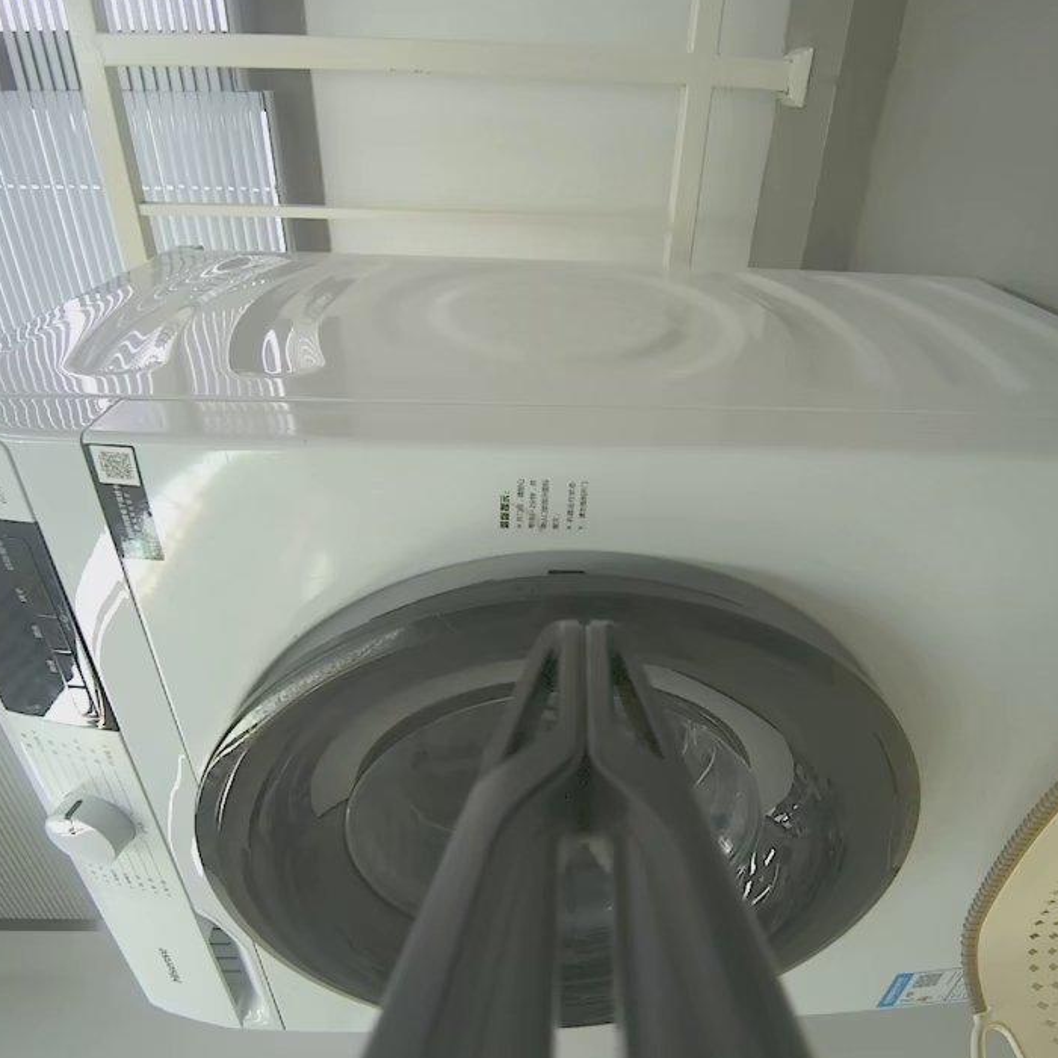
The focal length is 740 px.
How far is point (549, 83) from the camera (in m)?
1.011
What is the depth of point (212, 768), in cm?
42.1
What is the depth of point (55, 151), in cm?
107.8
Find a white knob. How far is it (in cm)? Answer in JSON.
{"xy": [91, 829], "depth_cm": 49.6}
